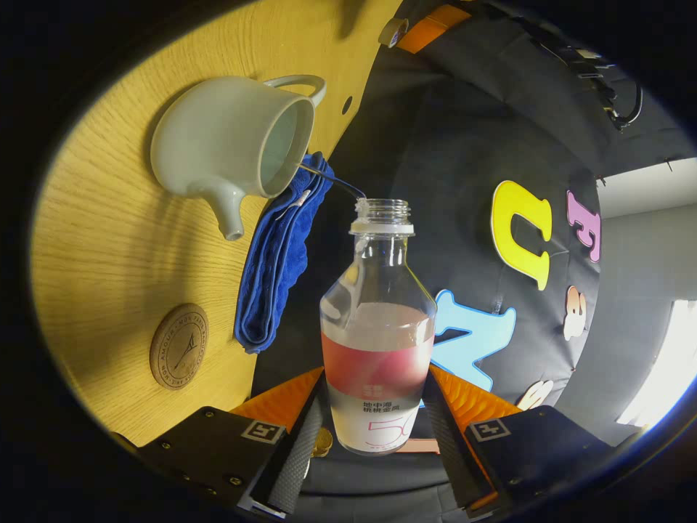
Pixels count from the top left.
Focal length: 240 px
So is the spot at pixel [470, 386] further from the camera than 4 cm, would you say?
yes
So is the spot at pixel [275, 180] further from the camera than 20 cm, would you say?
no
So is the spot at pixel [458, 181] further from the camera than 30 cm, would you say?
yes
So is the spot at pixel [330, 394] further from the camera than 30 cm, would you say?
no
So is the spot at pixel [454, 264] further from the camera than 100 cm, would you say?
no
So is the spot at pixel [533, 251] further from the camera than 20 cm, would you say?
yes
